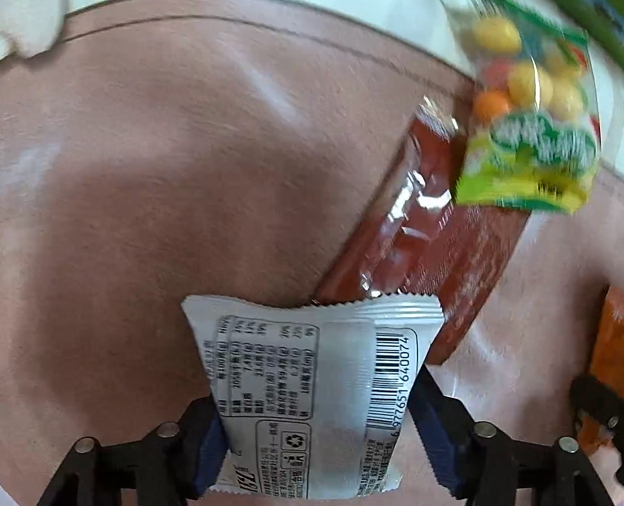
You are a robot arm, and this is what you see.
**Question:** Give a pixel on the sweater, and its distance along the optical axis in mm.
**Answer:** Not in view

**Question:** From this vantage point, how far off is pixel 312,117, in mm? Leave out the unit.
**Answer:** 119

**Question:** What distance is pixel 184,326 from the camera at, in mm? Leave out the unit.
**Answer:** 112

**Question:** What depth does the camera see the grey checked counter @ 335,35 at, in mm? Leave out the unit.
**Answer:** Grey checked counter not visible

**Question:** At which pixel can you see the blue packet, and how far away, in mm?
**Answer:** No blue packet visible

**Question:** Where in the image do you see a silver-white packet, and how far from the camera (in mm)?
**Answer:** 312,393, 79 millimeters

